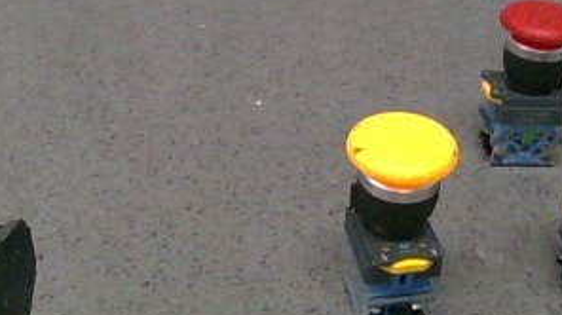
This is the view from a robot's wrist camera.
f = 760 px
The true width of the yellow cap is 3.8 centimeters.
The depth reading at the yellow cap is 25.9 centimeters.
